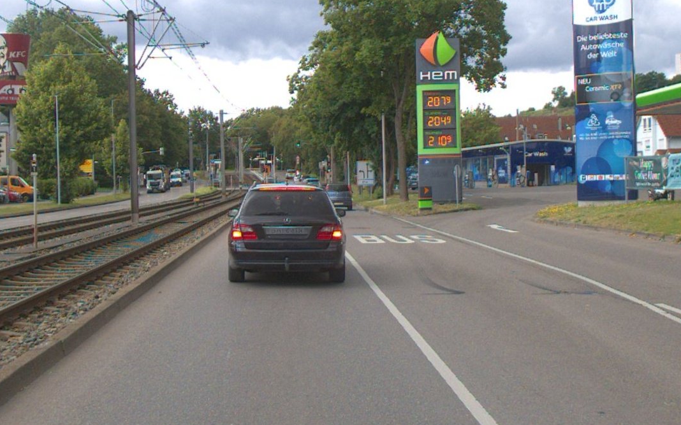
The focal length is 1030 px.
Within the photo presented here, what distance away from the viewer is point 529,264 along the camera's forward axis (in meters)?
19.8

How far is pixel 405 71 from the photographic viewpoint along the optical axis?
54.3m

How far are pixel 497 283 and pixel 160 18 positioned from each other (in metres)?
23.5

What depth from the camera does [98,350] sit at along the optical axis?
9.62 m

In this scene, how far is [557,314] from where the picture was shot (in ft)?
40.4

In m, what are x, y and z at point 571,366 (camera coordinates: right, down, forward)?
(1.97, 1.25, 8.86)

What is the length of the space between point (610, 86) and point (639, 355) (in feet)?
92.1

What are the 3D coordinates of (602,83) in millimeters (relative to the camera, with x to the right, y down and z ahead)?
(9191, -4316, 36281)

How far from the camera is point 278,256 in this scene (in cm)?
1440

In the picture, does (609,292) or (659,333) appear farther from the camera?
(609,292)

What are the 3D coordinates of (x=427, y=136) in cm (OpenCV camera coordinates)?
(412, -347, 4896)

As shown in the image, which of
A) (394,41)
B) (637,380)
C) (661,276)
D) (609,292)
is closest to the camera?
(637,380)

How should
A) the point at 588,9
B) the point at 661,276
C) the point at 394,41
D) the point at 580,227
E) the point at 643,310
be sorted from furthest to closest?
the point at 394,41 → the point at 588,9 → the point at 580,227 → the point at 661,276 → the point at 643,310

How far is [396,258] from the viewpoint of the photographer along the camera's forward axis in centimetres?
2153

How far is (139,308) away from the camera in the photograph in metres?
12.7

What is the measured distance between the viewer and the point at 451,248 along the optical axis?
24.3m

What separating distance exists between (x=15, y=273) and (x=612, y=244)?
1345 centimetres

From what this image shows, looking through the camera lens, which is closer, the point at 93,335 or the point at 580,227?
the point at 93,335

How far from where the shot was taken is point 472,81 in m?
55.2

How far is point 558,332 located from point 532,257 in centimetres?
1060

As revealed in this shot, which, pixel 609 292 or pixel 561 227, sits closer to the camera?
pixel 609 292

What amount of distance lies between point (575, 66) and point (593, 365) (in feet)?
95.8

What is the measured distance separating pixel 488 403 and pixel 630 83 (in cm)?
3041
